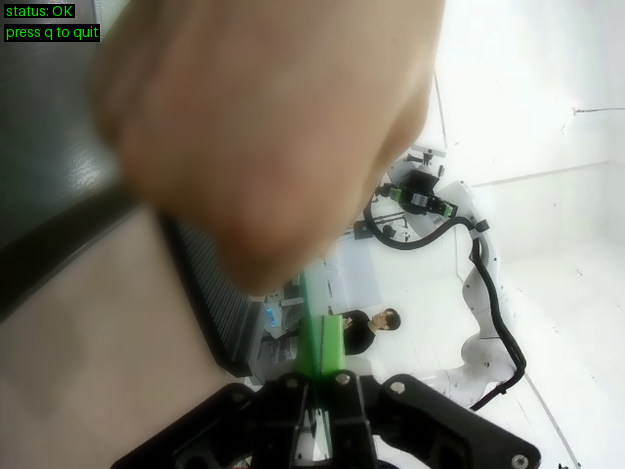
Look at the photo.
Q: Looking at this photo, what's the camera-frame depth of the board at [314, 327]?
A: 0.4 ft
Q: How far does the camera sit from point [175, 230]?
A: 1.4 ft
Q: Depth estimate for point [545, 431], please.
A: 7.3 ft
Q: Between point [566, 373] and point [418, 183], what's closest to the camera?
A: point [418, 183]
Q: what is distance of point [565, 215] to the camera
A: 14.3 ft
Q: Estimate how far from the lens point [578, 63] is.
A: 11.3 ft
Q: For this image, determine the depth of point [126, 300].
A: 1.0 ft
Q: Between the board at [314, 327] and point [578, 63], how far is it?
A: 18.1 ft
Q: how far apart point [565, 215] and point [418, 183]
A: 16.8 ft
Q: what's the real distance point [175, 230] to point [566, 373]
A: 12.1 ft
